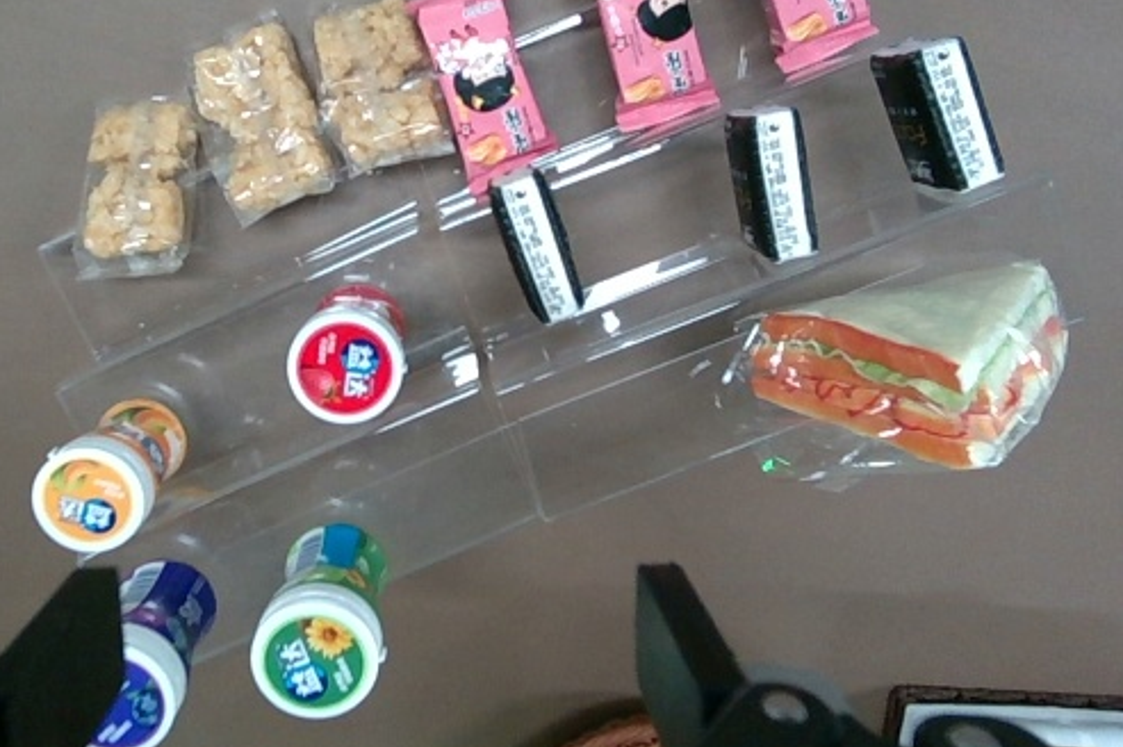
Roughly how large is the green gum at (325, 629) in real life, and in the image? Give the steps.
True size ≈ 9.2 cm
Endpoints: (292, 716), (363, 531)
Size in pixels = √((363 − 292)² + (716 − 531)²) = 198 px
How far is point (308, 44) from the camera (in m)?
0.556
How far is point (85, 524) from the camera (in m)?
0.425
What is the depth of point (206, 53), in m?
0.541
